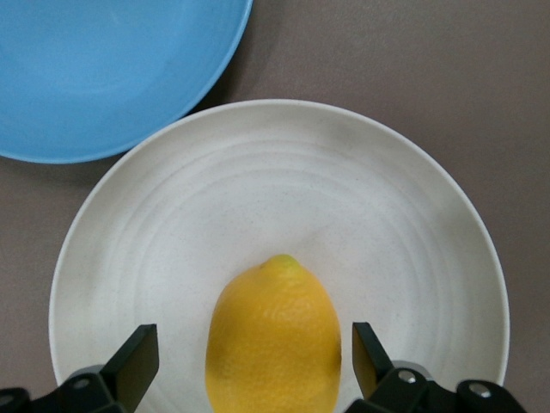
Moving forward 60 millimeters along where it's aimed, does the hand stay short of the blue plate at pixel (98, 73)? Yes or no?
No

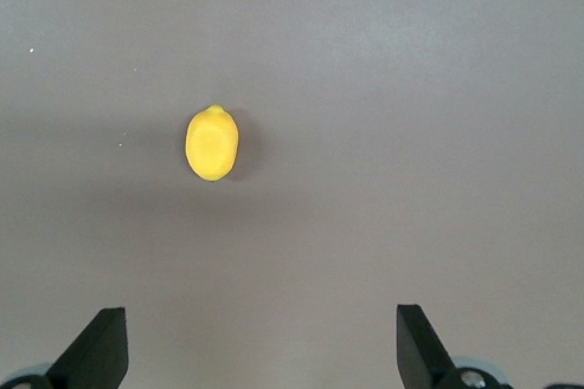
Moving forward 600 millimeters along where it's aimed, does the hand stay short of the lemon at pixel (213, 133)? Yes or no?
No

